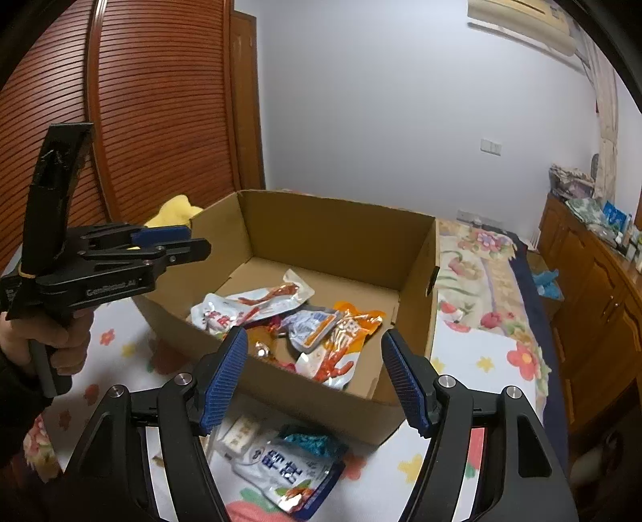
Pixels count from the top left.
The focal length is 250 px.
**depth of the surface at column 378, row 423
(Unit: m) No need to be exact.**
0.13

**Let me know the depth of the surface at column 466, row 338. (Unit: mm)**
267

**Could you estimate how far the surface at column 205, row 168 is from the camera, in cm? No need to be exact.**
100

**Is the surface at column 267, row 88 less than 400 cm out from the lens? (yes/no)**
yes

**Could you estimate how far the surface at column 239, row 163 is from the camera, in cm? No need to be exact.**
119

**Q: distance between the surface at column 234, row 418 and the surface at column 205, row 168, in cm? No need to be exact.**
109

